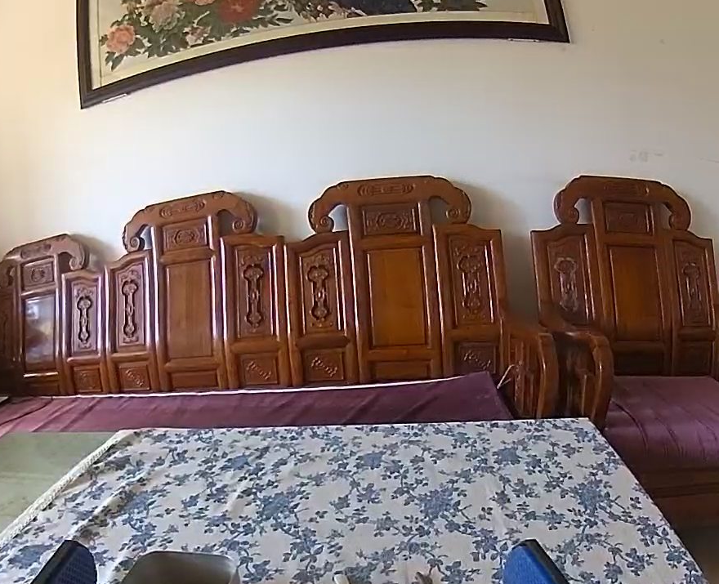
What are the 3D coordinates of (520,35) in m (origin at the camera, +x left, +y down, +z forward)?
(-0.560, -0.907, 1.518)

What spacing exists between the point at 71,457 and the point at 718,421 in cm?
151.4

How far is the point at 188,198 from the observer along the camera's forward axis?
1.69 meters

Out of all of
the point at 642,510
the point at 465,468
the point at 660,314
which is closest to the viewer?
the point at 642,510

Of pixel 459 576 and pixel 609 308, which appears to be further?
pixel 609 308

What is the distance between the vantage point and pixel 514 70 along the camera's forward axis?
61.22 inches

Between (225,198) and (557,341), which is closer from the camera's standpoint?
(557,341)

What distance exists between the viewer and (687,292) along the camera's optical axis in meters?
1.46

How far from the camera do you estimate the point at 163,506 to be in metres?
0.66

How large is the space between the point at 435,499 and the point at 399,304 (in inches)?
37.83

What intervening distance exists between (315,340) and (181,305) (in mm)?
495

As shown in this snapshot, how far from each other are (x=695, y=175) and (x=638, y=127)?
271 mm

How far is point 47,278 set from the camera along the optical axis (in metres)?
1.77

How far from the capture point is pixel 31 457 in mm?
854

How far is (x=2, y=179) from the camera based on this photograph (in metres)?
1.79

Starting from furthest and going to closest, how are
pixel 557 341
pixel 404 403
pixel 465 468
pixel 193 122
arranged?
pixel 193 122, pixel 404 403, pixel 557 341, pixel 465 468

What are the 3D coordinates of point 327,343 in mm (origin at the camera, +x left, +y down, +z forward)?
(103, 164, 1598)

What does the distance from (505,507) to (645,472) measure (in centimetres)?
52.9

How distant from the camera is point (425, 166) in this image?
5.345ft

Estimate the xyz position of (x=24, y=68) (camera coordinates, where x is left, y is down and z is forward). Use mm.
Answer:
(1402, -1103, 1724)

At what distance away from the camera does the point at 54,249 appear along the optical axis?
1.76 metres

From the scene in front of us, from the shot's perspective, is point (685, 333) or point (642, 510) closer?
point (642, 510)

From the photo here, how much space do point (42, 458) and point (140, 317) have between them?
2.915 ft
